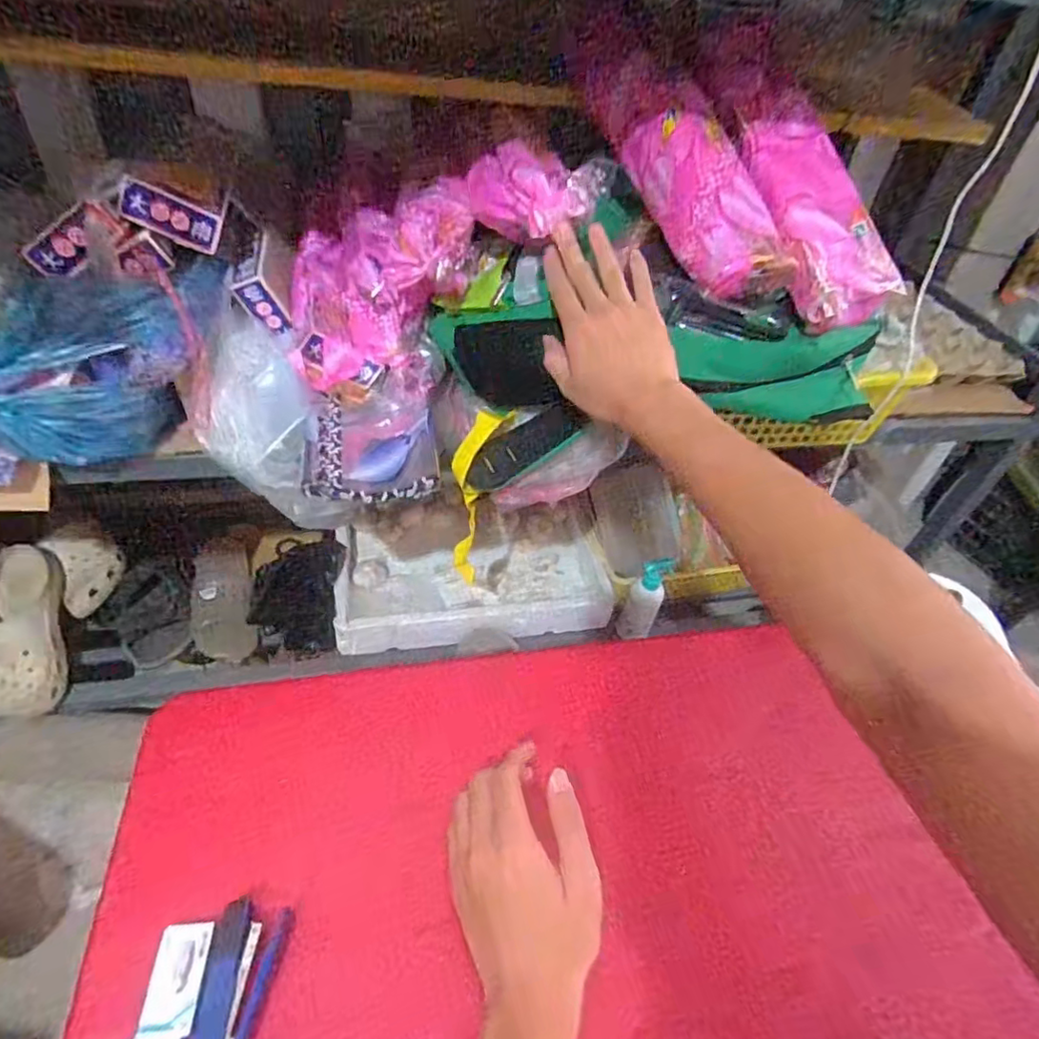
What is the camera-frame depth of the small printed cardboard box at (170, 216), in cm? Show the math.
Opposite edges: (117, 197), (221, 234)
Real size across the view ~ 10.3 cm
Size in the image = sqrt((221 - 117)**2 + (234 - 197)**2) = 110 px
Focal length ~ 610 px
Depth = focal length * real size / size in the image = 610 * 10.3 / 110 = 57.1 cm
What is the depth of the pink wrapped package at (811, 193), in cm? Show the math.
Opposite edges: (755, 82), (873, 317)
Real size across the view ~ 24.0 cm
Size in the image = sqrt((873 - 755)**2 + (317 - 82)**2) = 263 px
Depth = focal length * real size / size in the image = 610 * 24.0 / 263 = 55.7 cm
